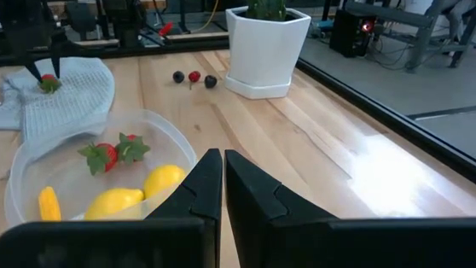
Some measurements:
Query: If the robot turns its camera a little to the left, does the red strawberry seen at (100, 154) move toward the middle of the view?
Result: yes
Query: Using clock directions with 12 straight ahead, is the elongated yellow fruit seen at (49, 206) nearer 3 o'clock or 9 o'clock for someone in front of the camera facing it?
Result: 3 o'clock
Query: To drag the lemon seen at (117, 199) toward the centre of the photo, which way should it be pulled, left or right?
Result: right
